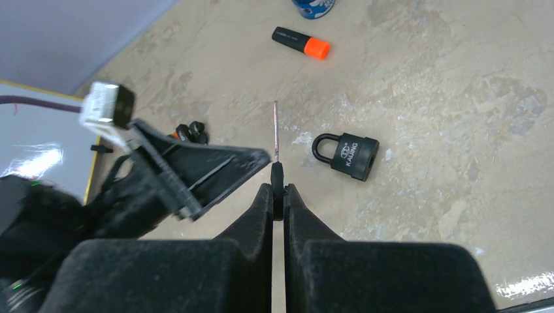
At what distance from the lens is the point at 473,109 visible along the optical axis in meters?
0.342

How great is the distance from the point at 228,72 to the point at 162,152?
31.0cm

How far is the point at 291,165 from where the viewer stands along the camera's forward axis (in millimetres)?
436

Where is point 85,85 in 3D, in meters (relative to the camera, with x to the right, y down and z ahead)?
(-0.522, -0.202, 0.743)

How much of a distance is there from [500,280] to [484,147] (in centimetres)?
15.1

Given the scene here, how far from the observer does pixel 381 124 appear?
1.269ft

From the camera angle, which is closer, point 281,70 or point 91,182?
point 281,70

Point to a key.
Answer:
(276,139)

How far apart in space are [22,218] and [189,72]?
1.382ft

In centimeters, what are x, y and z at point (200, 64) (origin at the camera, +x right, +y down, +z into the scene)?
(-15.9, -18.8, 54.8)

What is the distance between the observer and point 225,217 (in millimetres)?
474

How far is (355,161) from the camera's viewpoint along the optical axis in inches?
14.47

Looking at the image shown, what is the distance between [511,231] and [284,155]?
29.6 centimetres

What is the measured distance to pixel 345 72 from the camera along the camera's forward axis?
42.0 centimetres

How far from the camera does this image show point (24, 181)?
0.204m

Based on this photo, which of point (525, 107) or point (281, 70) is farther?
point (281, 70)

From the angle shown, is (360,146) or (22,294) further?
(360,146)

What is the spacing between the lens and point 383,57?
39.8cm
